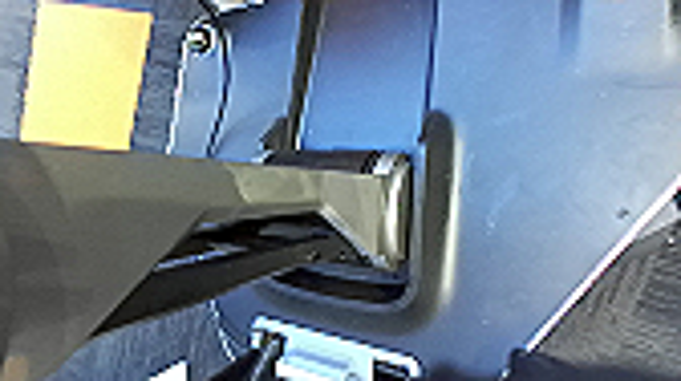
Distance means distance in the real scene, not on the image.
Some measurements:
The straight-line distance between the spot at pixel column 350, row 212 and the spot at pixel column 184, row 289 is 15.3 cm.
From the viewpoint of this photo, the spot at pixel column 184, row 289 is 16.4 cm away.
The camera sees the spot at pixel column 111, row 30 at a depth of 105.7 cm.
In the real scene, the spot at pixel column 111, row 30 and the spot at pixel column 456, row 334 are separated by 122.7 cm, point to point.
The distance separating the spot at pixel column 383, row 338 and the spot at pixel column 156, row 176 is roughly 34.1 cm.
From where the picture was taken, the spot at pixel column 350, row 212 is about 28.8 cm away.
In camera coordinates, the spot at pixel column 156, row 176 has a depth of 13.7 cm.
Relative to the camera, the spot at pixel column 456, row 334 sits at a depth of 37.1 cm.
